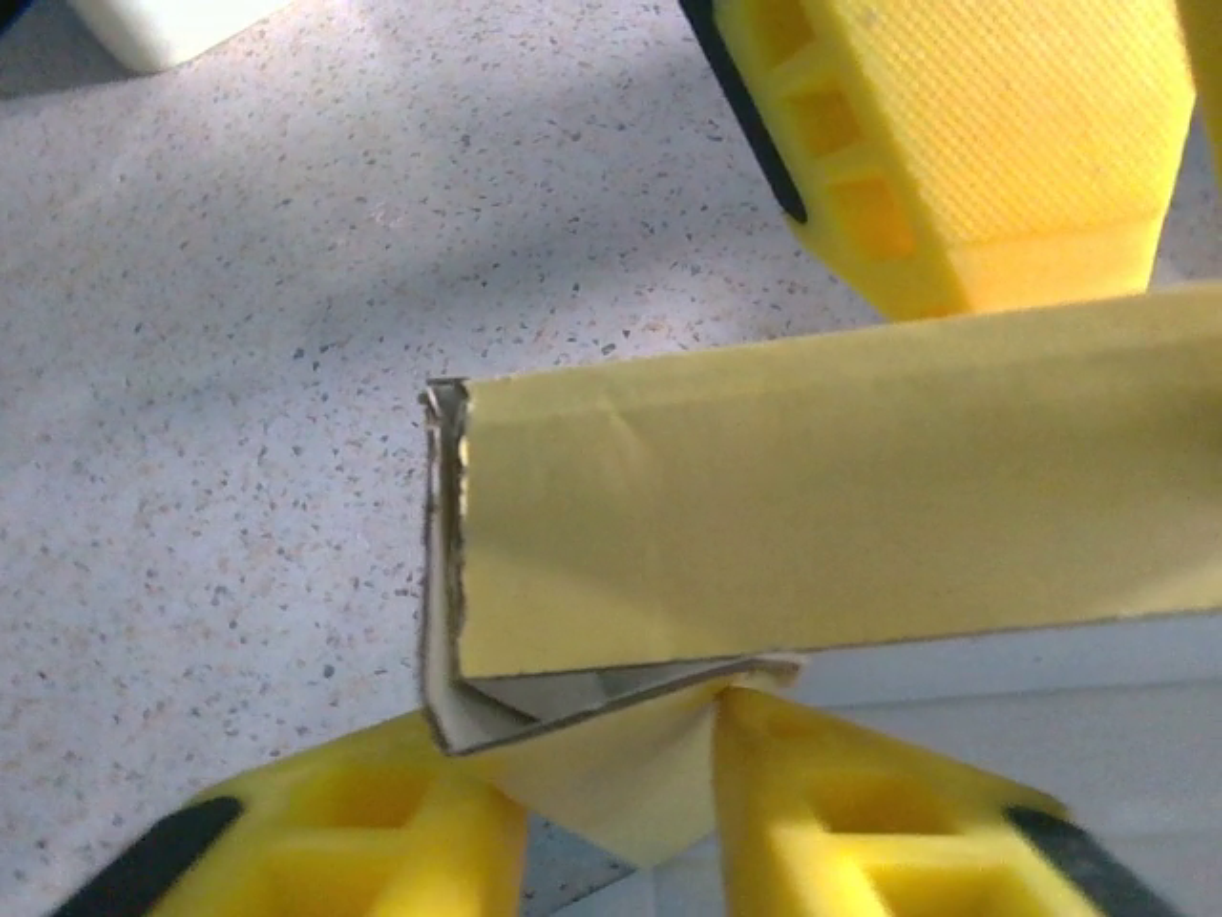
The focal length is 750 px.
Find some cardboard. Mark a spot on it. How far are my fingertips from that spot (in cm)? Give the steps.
Where the fingertips would meet: at (621, 730), depth ≈ 9.3 cm
Cardboard: at (990, 472), depth ≈ 5.8 cm
Ahead = object depth − fingertip depth = 5.8 − 9.3 = -3.5 cm
Right of the fingertips ≈ 2.8 cm
Down from the fingertips ≈ -3.3 cm
Straight-line distance = √(ahead² + right² + down²) = √((-3.5)² + 2.8² + (-3.3)²) = 5.6 cm
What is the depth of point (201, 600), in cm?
21.1
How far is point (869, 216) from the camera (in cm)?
8.6
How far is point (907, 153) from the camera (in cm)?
7.2
